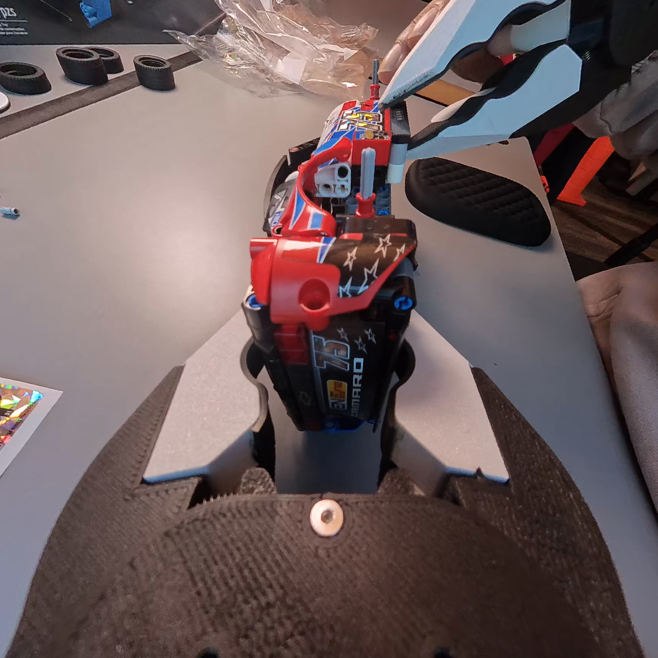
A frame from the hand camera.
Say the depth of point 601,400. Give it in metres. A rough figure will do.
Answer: 0.22 metres
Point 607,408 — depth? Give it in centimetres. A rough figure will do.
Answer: 22 centimetres
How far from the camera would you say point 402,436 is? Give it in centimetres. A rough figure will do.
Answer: 7 centimetres
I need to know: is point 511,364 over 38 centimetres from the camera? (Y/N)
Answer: N
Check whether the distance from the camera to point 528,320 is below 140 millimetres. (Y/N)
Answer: N
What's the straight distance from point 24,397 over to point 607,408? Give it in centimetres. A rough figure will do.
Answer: 39 centimetres
